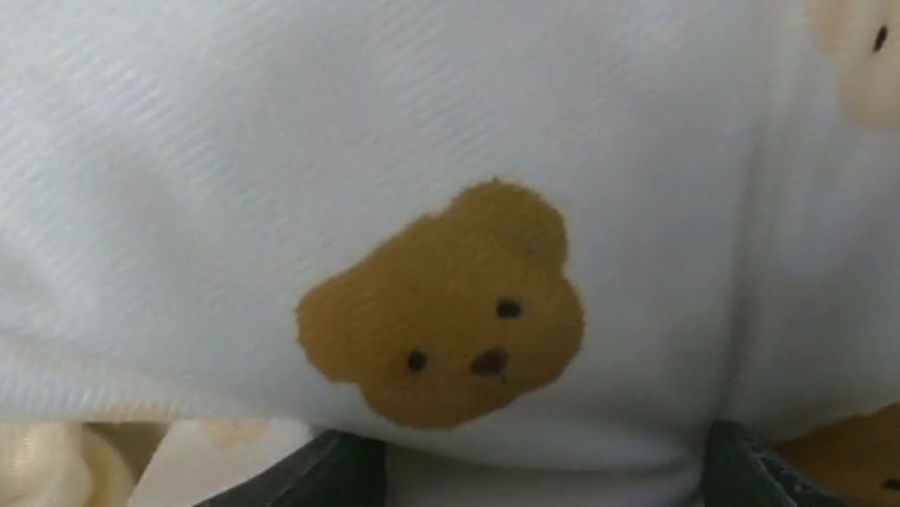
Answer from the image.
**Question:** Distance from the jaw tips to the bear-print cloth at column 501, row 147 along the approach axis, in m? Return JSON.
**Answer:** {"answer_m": 0.009}

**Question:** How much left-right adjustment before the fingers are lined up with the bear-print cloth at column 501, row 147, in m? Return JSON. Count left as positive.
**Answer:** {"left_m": 0.004}

